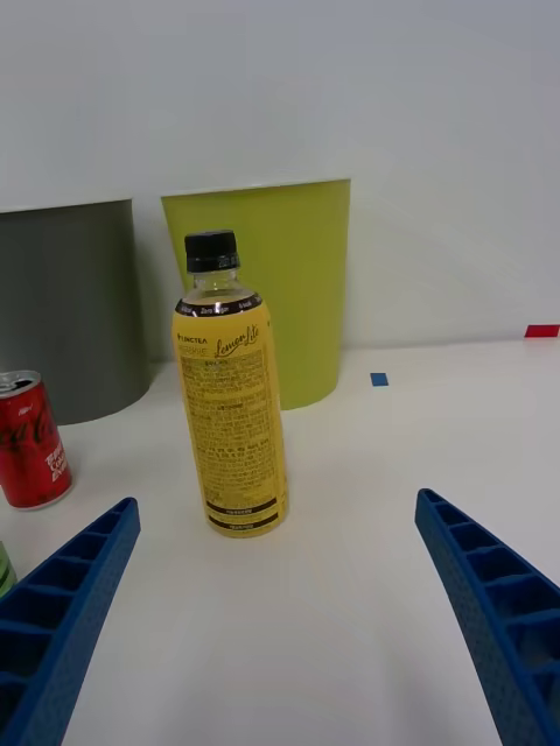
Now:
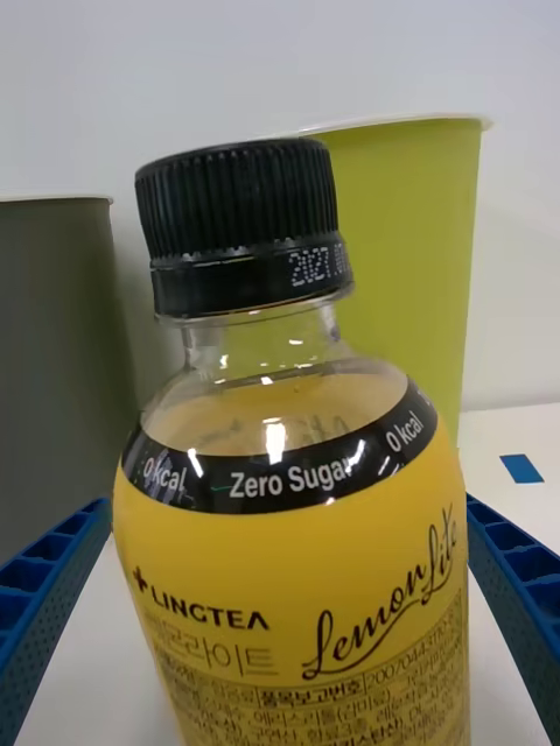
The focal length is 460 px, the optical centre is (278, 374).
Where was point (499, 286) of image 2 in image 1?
[384, 266]
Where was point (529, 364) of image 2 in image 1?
[403, 319]
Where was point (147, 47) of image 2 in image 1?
[159, 95]
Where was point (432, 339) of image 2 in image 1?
[315, 294]
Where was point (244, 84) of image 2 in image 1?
[221, 124]
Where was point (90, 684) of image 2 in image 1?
[124, 461]
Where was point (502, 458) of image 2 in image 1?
[371, 374]
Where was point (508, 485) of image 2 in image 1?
[367, 386]
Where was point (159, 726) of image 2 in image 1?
[162, 472]
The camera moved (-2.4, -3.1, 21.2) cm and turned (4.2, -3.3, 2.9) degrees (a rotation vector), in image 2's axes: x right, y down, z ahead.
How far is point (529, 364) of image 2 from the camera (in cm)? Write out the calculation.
Match in image 1: (403, 319)
Lens distortion: small
Without the rotation = (403, 319) rotated by (-4.2, 3.3, -2.9) degrees = (429, 345)
Parallax in x = 429 - 529 = -100 px
Pixels from centre = 429 - 278 = 151 px
Depth = (focal length * move right - pixels from centre * move ahead) / parallax = (460 * (-2.4) - 151 * 21.2) / (-100) = (-1104 - 3201.2) / (-100) = -4305.2 / (-100) = 43.1 cm
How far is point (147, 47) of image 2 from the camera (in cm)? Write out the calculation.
Match in image 1: (159, 95)
Lens distortion: small
Without the rotation = (159, 95) rotated by (-4.2, 3.3, -2.9) degrees = (179, 148)
Parallax in y = 148 - 47 = 101 px
Pixels from centre = 148 - 374 = -226 px
Depth = (focal length * move down - pixels from centre * move ahead) / parallax = (460 * (-3.1) - (-226) * 21.2) / 101 = (-1426 - (-4791.2)) / 101 = 3365.2 / 101 = 33.3 cm
